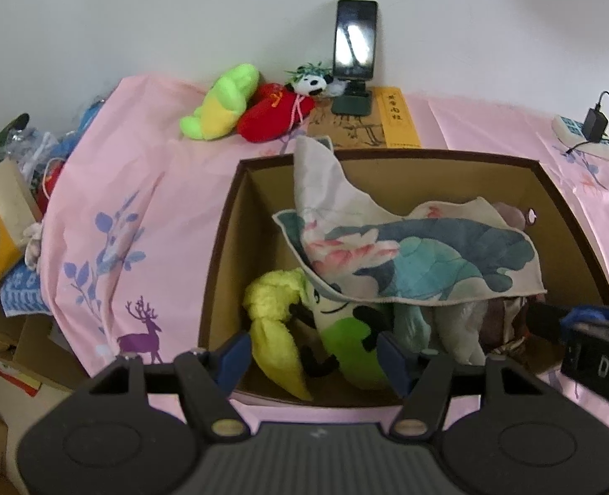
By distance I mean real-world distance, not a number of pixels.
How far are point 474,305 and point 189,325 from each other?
0.948 feet

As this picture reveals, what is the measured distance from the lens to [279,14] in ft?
1.50

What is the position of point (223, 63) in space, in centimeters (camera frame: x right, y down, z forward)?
(-17.1, -37.9, 54.6)

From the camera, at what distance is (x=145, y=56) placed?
522 mm

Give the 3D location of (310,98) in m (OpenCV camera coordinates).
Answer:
(0.008, -0.268, 0.514)

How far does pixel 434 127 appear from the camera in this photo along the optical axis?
468mm

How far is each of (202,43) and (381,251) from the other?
575 millimetres

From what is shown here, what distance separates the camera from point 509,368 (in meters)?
0.07

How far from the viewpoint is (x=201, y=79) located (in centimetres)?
57.6

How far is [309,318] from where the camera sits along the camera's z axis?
264mm

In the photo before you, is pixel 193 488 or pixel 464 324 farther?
pixel 464 324

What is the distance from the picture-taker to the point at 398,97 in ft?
1.75

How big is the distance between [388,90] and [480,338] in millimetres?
507

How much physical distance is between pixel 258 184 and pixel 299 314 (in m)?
0.13

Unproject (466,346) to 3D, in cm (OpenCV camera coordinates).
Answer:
(11.8, 7.2, 19.8)

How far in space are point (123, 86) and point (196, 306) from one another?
1.710 ft

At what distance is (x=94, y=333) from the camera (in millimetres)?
372

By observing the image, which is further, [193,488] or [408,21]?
[408,21]

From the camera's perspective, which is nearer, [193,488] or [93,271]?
[193,488]

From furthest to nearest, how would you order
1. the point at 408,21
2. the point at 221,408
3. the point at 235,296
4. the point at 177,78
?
the point at 177,78 > the point at 408,21 > the point at 235,296 > the point at 221,408

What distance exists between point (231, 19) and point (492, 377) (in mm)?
650

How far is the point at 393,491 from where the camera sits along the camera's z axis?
1.54 inches

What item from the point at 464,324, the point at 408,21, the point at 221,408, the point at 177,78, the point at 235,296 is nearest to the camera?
the point at 221,408
